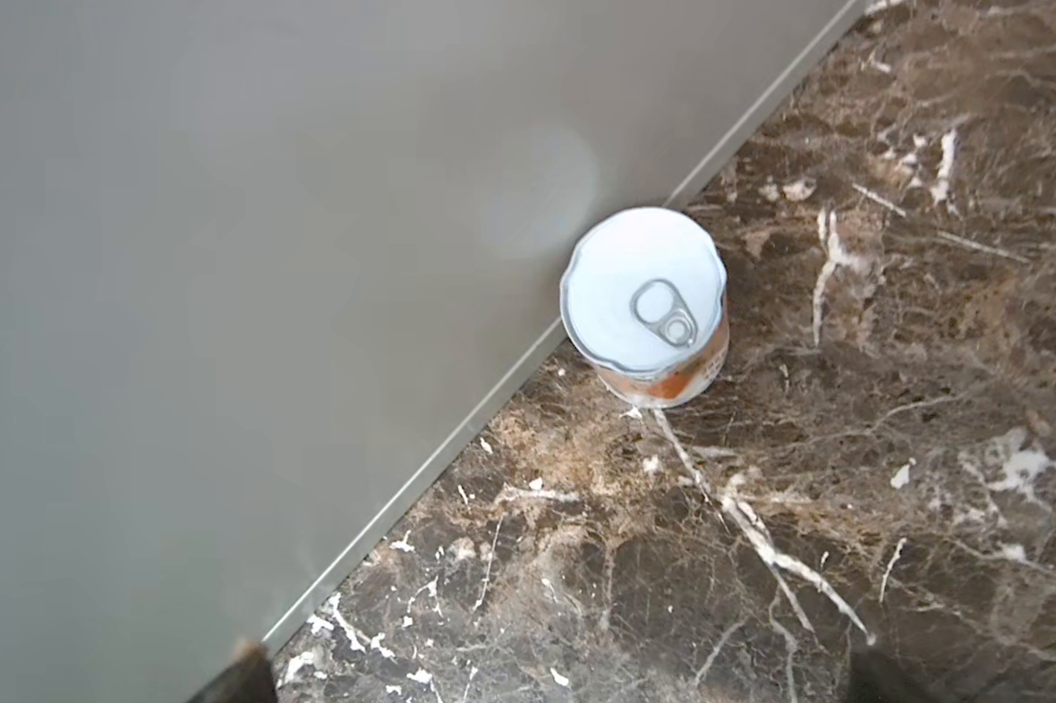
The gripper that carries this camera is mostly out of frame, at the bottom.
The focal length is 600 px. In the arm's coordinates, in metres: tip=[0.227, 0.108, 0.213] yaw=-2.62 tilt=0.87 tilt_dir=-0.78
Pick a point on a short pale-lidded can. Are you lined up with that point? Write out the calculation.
Short pale-lidded can: at (646, 275)
Spot straight below the gripper: (683, 621)
Gap right in the image ≈ 0.000 m
Gap up in the image ≈ 0.137 m
Image right, in the arm's axes = (cos(yaw), sin(yaw)) = (cos(-2.62), sin(-2.62)) = (-0.867, -0.498)
Image up, in the arm's axes = (-sin(yaw), cos(yaw)) = (0.498, -0.867)
Move = gap right × image right + gap up × image up = 0.000 × (-0.867, -0.498) + 0.137 × (0.498, -0.867) = (0.068, -0.119) m
New position = tip + move = (0.227, 0.108) + (0.068, -0.119) = (0.295, -0.011) m
Length of the move = √(0.068² + (-0.119)²) = 0.137 m
Lined up (within 0.02 m)? 0.137 ≥ 0.02, so no
